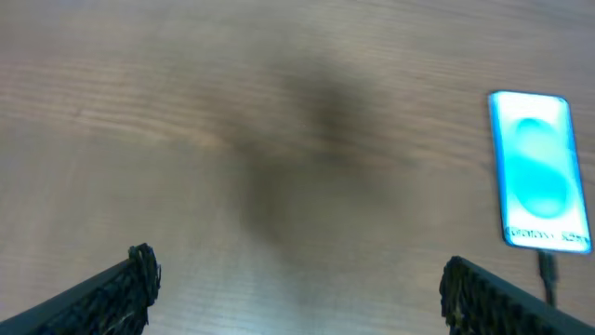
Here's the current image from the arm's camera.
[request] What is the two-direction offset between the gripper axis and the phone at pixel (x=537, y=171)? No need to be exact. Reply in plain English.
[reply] Shift 23 cm right and 6 cm down.
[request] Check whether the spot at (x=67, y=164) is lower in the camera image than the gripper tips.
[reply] No.
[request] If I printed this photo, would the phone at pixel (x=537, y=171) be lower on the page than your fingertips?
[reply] No.
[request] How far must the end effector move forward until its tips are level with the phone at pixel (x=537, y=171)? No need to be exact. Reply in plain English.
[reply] Estimated 18 cm.
